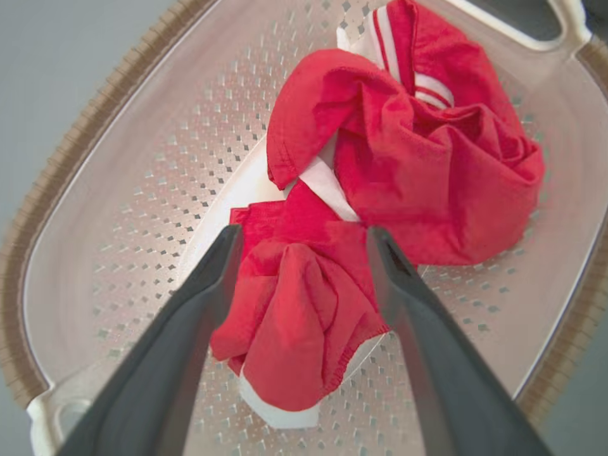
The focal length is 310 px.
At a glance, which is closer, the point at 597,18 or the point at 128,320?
the point at 128,320

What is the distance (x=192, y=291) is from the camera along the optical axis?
7.8cm

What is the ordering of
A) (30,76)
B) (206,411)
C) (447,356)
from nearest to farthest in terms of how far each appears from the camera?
1. (447,356)
2. (206,411)
3. (30,76)

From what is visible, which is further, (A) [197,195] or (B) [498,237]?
(A) [197,195]

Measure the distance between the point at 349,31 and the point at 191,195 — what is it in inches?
6.23

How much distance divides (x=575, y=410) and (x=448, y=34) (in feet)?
0.884

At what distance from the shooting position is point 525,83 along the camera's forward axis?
0.187 metres

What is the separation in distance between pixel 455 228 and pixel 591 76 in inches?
4.26

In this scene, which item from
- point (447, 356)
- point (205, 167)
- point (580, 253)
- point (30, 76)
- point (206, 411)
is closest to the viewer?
point (447, 356)

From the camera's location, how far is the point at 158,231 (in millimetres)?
205

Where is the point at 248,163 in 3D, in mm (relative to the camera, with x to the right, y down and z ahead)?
(-44, -52, 244)

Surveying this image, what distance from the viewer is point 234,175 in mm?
243

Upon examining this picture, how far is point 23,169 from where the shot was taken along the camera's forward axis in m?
0.317

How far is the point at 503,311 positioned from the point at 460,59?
6.17 inches

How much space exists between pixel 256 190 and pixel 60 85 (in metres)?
0.284

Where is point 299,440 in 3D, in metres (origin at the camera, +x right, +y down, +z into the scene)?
(-0.003, 0.144, 0.211)

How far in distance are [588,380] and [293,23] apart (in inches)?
12.48

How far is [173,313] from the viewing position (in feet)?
0.233

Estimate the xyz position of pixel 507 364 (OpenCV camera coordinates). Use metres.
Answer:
(0.110, 0.074, 0.169)

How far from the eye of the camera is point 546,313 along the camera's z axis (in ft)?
0.548

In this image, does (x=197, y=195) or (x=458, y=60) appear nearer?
(x=458, y=60)

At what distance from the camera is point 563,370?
143 millimetres

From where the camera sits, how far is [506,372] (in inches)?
6.53
